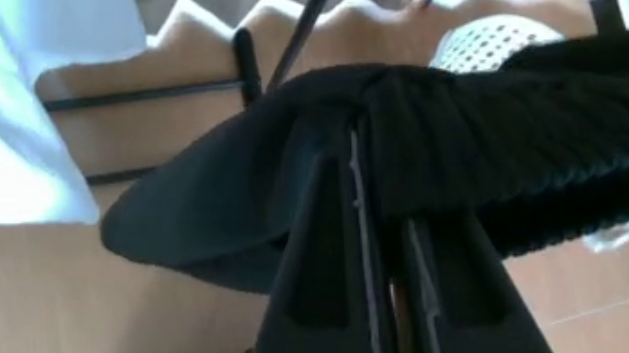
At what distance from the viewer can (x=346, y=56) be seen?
1384mm

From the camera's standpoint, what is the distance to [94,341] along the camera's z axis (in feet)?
3.750

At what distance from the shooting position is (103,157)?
1203 mm

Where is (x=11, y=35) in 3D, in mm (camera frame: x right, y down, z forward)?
(-362, -170, 716)

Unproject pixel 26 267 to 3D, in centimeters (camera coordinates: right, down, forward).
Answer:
(-55.1, 17.4, 114.4)

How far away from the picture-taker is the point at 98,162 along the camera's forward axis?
1.199 metres

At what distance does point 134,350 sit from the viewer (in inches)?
45.47

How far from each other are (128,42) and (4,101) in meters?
0.361

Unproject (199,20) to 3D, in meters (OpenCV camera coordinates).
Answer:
(-0.253, -0.346, 1.313)

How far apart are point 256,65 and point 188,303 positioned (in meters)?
0.533

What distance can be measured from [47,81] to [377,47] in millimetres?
728

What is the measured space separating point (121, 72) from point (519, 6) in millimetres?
1009

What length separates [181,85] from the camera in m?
1.262

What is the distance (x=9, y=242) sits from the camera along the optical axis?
3.760 feet

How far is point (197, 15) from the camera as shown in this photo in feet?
4.274

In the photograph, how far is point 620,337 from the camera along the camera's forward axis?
1.402m
